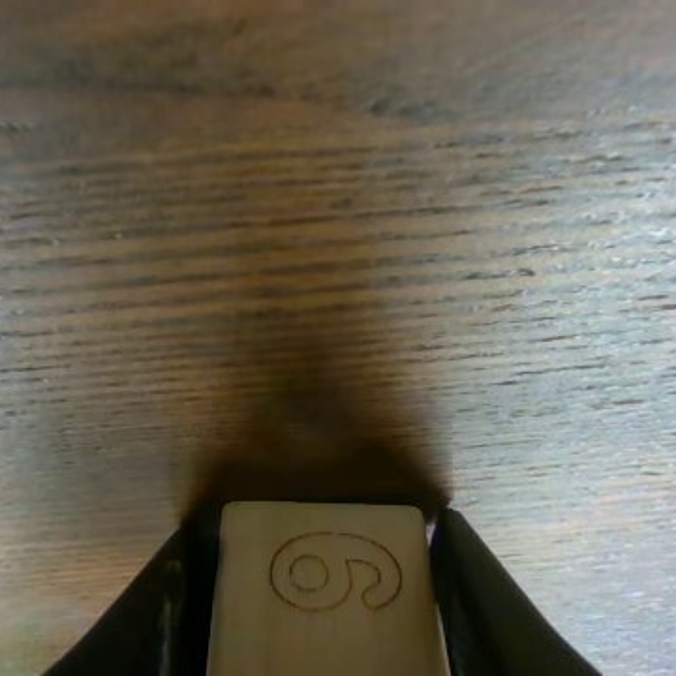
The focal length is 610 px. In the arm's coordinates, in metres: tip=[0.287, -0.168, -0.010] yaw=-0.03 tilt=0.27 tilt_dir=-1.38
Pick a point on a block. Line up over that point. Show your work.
Block: pixel (322, 588)
Going straight down, the gripper lands at: (296, 535)
Gap right in the picture ≈ 0.003 m
Gap up in the picture ≈ 0.012 m, ignoring height (the point only appears below the landing spot because of the viewpoint)
Picture right, in the arm's axes = (cos(yaw), sin(yaw)) = (cos(-0.03), sin(-0.03)) = (1.000, -0.030)
Picture up, in the arm's axes = (-sin(yaw), cos(yaw)) = (0.030, 1.000)
Move = gap right × picture right + gap up × picture up = 0.003 × (1.000, -0.030) + 0.012 × (0.030, 1.000) = (0.003, 0.012) m
New position = tip + move = (0.287, -0.168) + (0.003, 0.012) = (0.290, -0.156) m
Distance to move = √(0.003² + 0.012²) = 0.012 m
Lined up already (within 0.02 m)? 0.012 < 0.02, so yes
